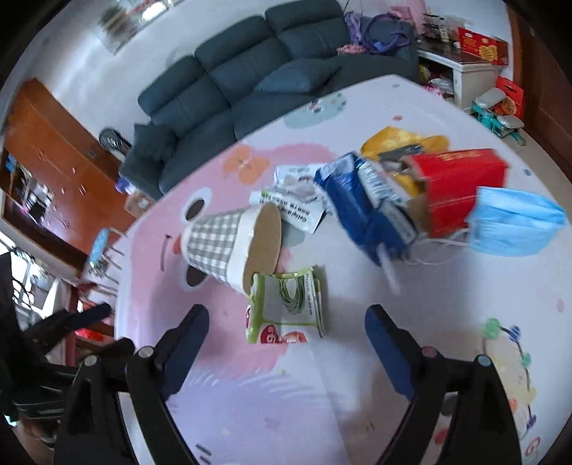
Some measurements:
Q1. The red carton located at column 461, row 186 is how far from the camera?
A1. Approximately 0.108 m.

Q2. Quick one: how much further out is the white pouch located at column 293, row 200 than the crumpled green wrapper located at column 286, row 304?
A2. Approximately 0.049 m.

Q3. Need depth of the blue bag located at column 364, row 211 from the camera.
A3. Approximately 0.147 m.

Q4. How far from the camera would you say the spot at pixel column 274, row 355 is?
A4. Approximately 0.158 m.

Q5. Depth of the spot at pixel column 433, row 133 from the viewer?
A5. Approximately 0.189 m.

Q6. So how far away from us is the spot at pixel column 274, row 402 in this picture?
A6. Approximately 0.138 m.

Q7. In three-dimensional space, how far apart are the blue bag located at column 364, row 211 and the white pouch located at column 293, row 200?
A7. Approximately 0.081 m.

